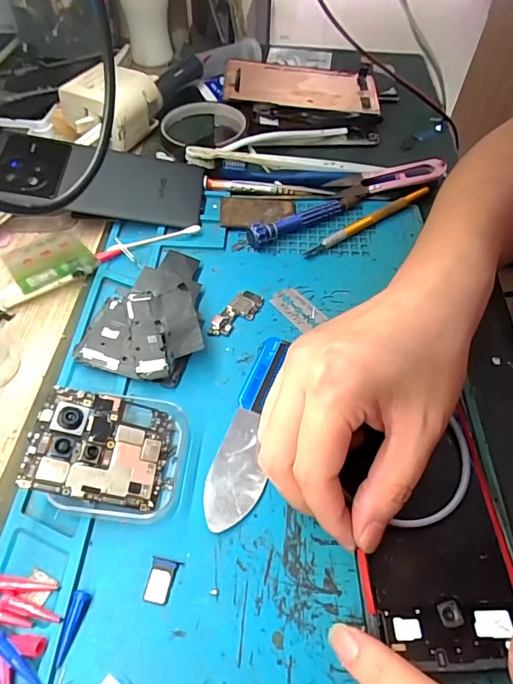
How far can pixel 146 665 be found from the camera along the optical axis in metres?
0.188

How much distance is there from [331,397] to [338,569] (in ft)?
0.293

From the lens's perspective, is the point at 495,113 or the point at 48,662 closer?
the point at 48,662

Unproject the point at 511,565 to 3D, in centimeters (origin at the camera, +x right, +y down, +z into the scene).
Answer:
(11.9, 10.5, 20.8)

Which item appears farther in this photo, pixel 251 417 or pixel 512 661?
pixel 251 417

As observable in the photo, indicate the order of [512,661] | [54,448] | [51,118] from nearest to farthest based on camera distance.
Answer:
[512,661], [54,448], [51,118]

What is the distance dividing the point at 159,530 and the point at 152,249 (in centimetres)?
20.1

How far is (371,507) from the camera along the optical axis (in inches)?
7.77

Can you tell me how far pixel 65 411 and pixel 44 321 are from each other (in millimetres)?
103

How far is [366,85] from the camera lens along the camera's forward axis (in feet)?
1.512

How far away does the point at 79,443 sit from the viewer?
22.3cm

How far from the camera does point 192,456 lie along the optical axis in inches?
9.51

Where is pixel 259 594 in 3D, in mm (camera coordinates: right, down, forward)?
(1, 116, 204)

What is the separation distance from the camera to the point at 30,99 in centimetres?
45.2

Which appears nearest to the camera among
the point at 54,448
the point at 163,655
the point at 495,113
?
the point at 163,655

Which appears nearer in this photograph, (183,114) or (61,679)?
(61,679)

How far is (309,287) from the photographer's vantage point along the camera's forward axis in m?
0.318

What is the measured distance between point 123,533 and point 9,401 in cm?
11.1

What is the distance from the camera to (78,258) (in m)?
0.311

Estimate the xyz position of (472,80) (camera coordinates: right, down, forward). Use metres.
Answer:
(0.476, -0.577, 0.980)

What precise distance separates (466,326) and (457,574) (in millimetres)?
114

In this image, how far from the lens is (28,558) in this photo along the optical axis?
0.208m

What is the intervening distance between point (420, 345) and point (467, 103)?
101.1 cm
